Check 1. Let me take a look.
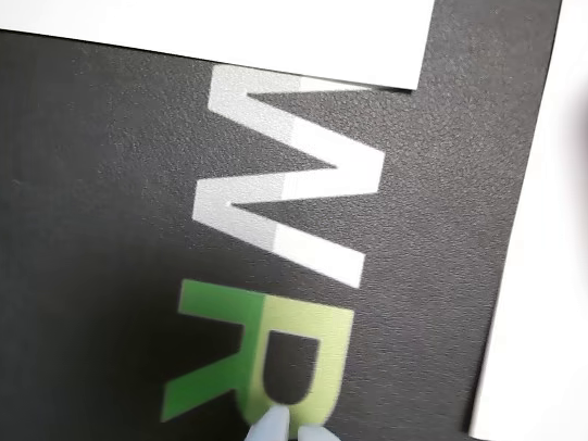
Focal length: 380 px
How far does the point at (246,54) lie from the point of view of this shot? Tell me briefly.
I'd estimate 10.2 cm.
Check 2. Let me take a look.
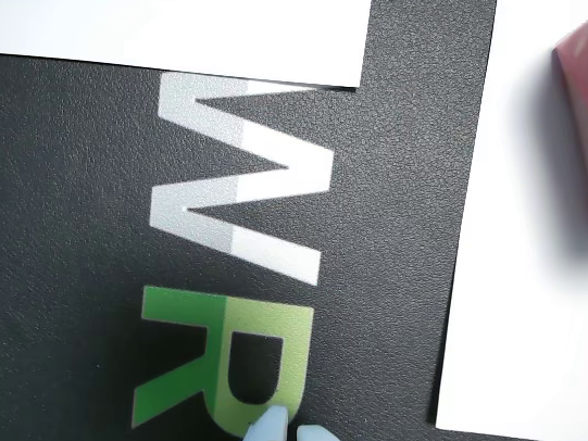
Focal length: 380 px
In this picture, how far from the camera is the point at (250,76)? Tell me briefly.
Estimated at 11.2 cm.
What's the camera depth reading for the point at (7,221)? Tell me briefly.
It's about 11.1 cm away.
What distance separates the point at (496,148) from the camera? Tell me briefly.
The depth is 11.4 cm.
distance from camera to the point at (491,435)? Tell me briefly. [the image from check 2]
I'd estimate 11.4 cm.
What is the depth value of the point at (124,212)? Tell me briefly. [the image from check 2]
The camera is 11.1 cm from the point at (124,212).
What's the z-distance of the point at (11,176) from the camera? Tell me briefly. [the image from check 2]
It's roughly 11.1 cm from the lens.
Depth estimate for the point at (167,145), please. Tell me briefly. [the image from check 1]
Around 10.1 cm.
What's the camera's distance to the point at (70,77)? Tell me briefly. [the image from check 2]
Its depth is about 11.1 cm.
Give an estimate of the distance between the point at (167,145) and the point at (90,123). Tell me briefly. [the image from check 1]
About 2.0 cm.
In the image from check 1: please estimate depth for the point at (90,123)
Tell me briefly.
It's roughly 10.0 cm from the lens.
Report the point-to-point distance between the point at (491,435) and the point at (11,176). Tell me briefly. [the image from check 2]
About 16.6 cm.
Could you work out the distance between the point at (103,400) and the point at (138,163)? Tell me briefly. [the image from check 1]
I get 6.6 cm.
